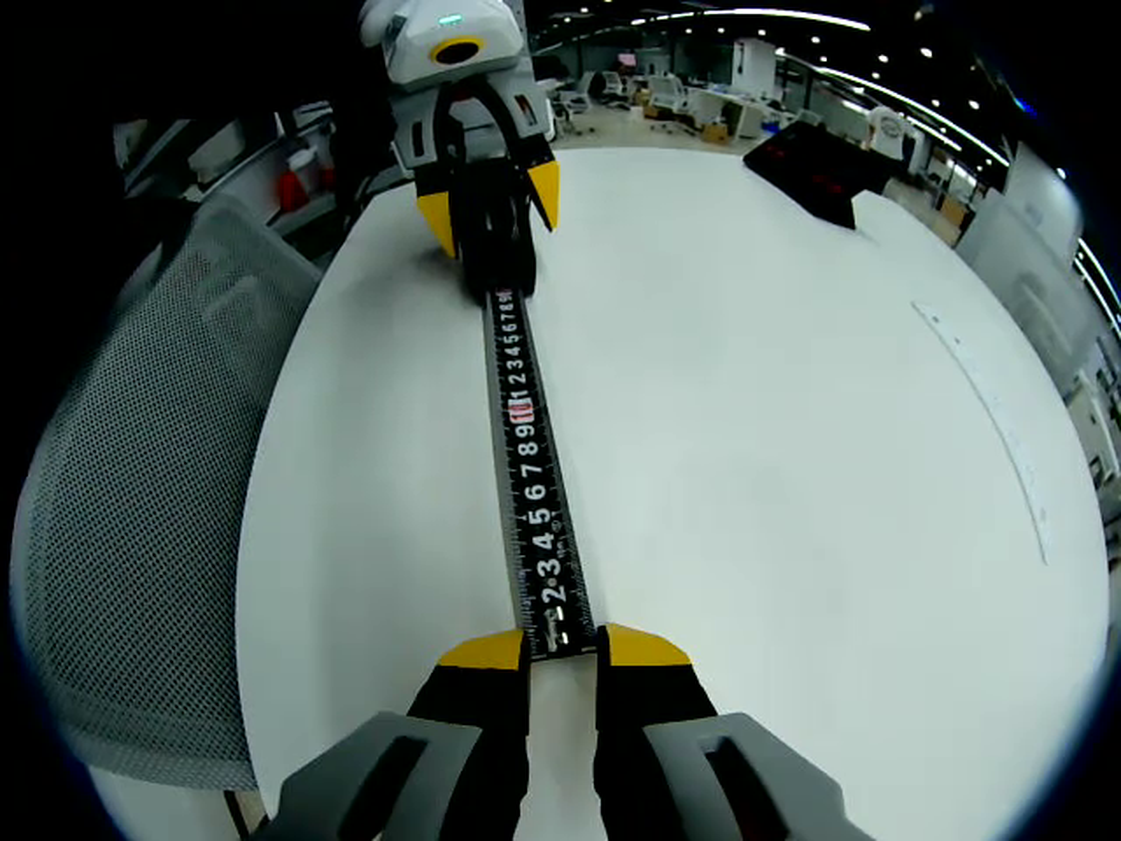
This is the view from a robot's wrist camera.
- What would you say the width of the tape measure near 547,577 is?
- 1.0in
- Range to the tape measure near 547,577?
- 4.9in
